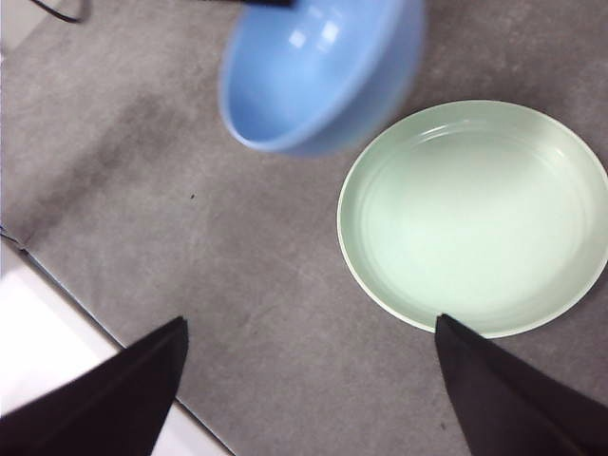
Horizontal move in the image needed to bring the green plate at pixel (473, 204) to the blue bowl at pixel (317, 71): left.
Vertical direction of the green plate at pixel (473, 204) from the blue bowl at pixel (317, 71) in the frame: down
